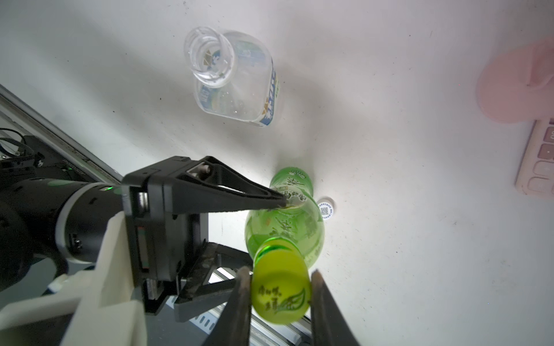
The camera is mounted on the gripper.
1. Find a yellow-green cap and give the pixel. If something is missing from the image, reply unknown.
<279, 294>
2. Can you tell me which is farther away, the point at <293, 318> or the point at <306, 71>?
the point at <306, 71>
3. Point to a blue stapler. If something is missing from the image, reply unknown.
unknown
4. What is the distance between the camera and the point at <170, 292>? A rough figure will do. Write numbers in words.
fifteen centimetres
